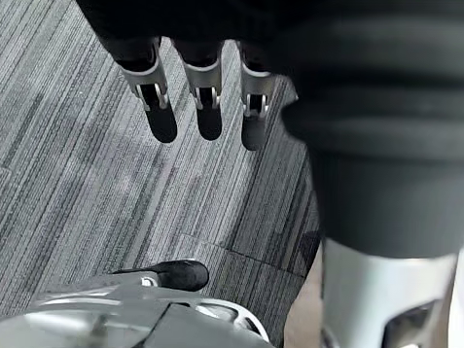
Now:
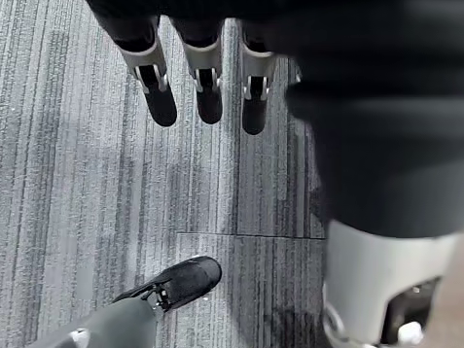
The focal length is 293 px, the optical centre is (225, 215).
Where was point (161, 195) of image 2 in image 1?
[178, 198]
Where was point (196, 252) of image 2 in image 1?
[193, 255]
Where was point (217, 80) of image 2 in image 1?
moved
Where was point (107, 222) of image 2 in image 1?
[126, 206]
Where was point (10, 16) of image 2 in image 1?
hidden
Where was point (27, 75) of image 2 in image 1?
[100, 68]
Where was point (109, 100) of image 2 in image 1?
hidden
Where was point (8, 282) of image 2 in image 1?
[29, 231]
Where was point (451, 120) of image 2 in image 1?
on the gripper
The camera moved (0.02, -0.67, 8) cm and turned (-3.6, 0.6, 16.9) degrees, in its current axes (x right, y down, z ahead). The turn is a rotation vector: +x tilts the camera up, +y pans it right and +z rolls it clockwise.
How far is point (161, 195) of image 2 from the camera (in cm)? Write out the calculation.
In image 1: (178, 198)
Lens distortion: small
Corrected for the turn = (178, 198) rotated by (3.6, -0.6, -16.9) degrees = (169, 195)
Shift in x = 169 - 161 = 8 px, too small to triangulate
Depth: about 56.4 cm
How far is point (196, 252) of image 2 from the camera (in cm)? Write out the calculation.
In image 1: (193, 255)
Lens distortion: small
Corrected for the turn = (193, 255) rotated by (3.6, -0.6, -16.9) degrees = (200, 245)
Shift in y = 245 - 252 = -7 px, too small to triangulate
Depth: about 56.4 cm
